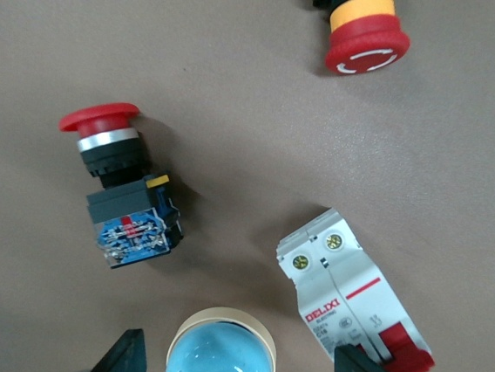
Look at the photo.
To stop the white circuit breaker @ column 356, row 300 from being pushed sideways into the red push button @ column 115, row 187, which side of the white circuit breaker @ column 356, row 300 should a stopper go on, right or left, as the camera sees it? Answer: left
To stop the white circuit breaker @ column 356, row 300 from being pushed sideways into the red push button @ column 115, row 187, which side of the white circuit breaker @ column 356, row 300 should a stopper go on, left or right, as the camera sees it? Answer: left
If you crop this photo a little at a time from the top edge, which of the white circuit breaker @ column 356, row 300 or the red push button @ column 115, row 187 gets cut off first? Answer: the red push button
